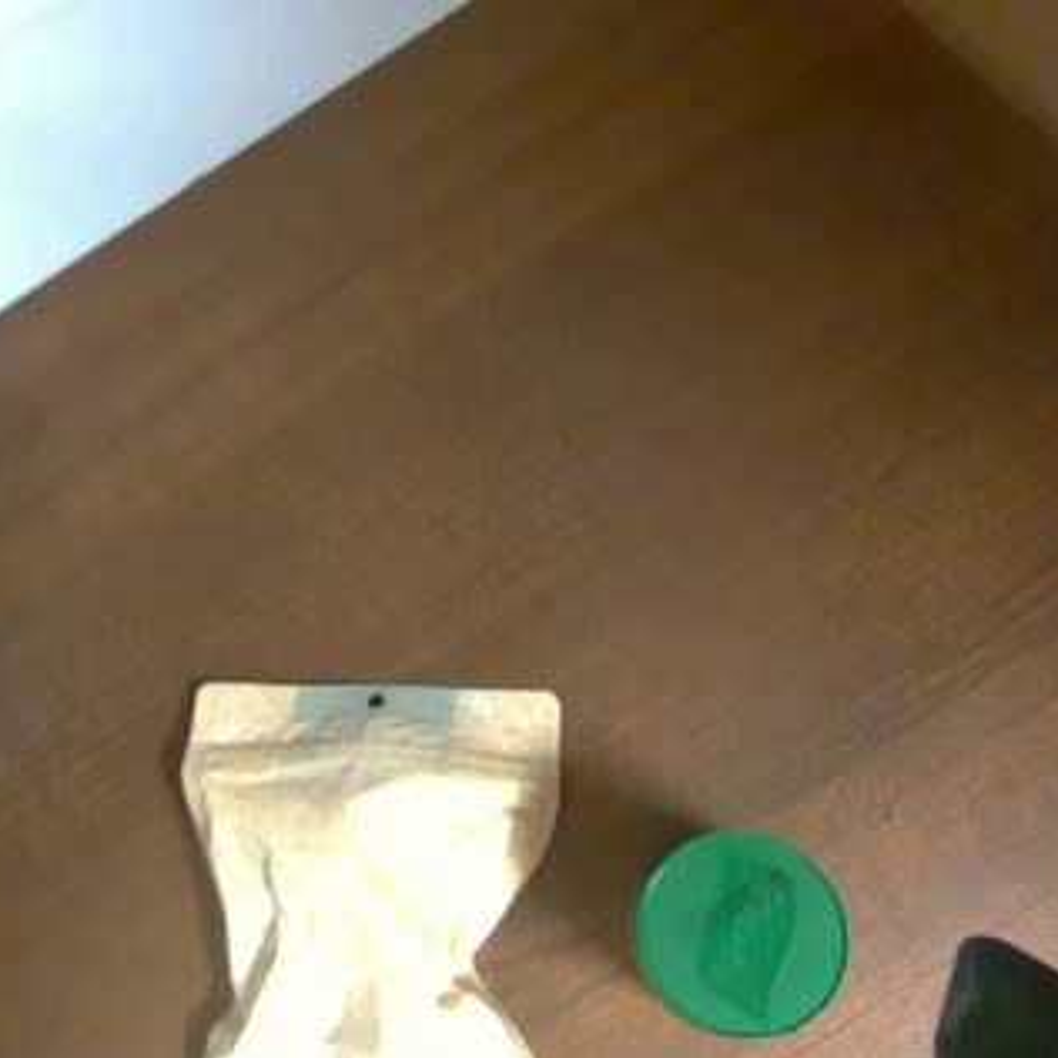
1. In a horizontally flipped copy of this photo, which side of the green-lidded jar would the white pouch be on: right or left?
Right.
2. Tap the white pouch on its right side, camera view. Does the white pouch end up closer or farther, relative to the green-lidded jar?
Farther.
